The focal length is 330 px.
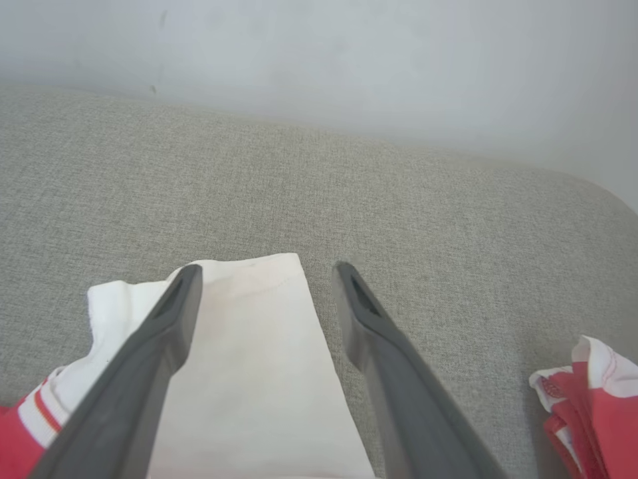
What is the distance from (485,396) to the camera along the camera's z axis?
0.589 feet

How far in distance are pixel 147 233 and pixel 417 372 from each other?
17.2 centimetres

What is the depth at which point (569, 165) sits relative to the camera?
0.47 metres

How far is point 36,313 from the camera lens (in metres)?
0.15

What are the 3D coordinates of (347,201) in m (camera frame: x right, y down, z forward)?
(0.019, -0.027, 0.237)

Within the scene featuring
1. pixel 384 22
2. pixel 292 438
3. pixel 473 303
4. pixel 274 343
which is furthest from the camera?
pixel 384 22

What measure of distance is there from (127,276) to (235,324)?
67 mm

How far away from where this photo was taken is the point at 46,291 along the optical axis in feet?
0.51

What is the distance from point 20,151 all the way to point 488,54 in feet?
1.38

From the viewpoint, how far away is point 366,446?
15.3 centimetres

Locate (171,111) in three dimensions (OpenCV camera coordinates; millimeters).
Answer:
(-119, -104, 260)

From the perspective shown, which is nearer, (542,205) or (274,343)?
(274,343)

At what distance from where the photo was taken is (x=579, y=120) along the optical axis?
41.3 centimetres

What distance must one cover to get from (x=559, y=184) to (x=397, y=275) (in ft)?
0.68

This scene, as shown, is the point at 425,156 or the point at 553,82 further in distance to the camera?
the point at 553,82

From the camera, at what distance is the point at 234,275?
0.18m

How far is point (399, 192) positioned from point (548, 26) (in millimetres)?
236

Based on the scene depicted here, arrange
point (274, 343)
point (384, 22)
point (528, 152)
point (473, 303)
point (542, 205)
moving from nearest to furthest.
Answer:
point (274, 343) → point (473, 303) → point (542, 205) → point (384, 22) → point (528, 152)

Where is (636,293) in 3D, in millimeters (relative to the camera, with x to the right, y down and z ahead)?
(239, 41, 263)

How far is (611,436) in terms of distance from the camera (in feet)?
0.47

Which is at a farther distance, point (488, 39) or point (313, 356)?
point (488, 39)

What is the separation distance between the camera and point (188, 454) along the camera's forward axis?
0.13m

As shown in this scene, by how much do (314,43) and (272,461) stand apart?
0.36 meters
